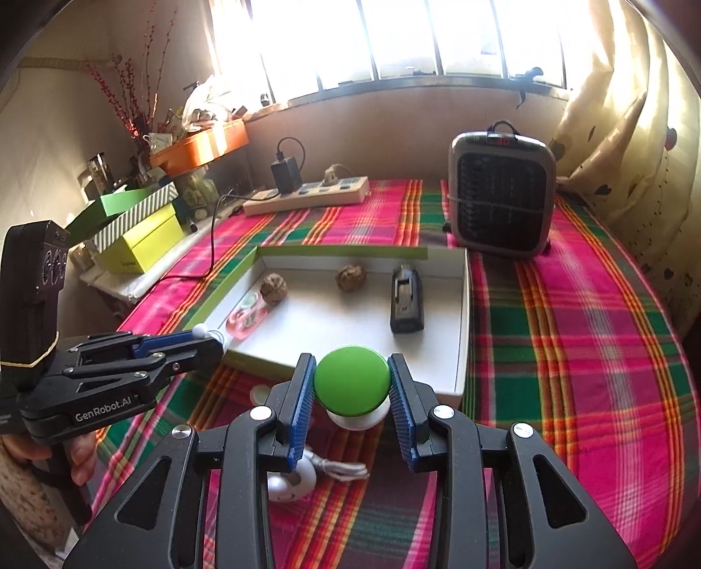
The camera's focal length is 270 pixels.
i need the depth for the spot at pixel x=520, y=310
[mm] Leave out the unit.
207

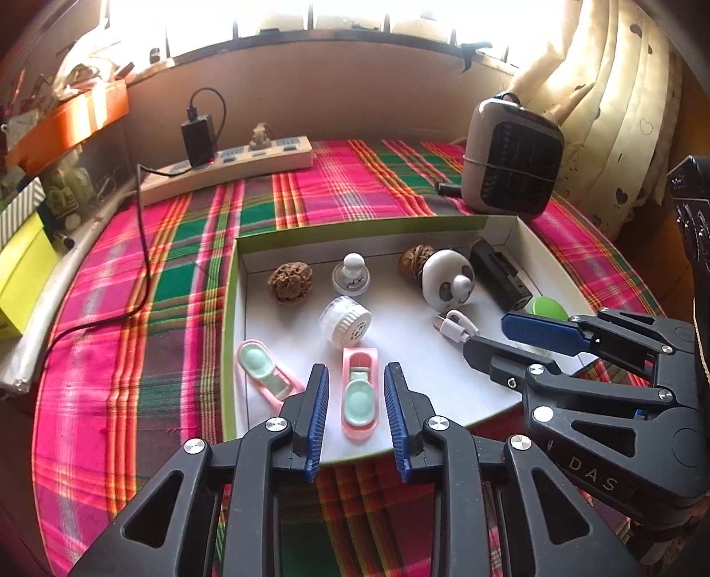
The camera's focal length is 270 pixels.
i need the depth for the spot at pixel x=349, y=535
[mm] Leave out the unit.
95

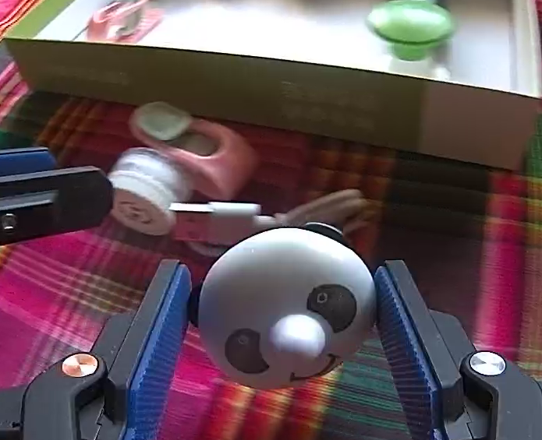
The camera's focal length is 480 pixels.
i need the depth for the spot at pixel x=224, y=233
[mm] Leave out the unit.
147

